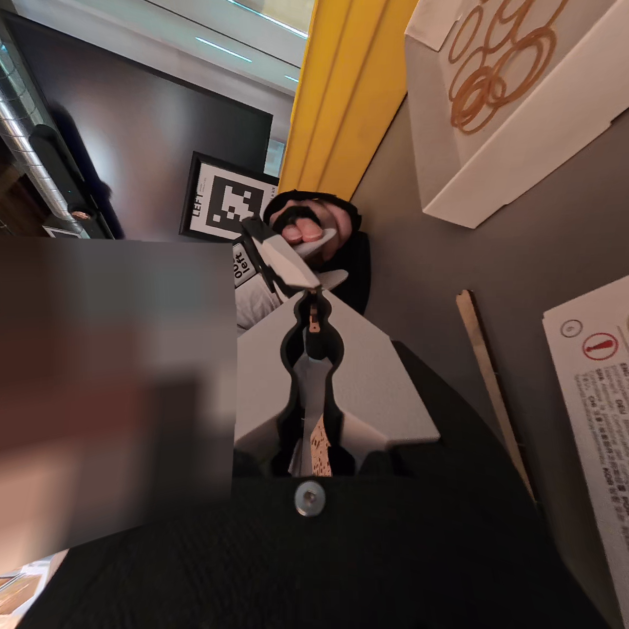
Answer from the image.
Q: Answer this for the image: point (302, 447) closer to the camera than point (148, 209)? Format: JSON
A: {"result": true}
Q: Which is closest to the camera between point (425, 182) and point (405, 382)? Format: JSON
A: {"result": "point (405, 382)"}
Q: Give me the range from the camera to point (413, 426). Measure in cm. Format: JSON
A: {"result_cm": 6.7}
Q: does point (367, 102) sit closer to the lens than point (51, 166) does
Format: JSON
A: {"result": true}
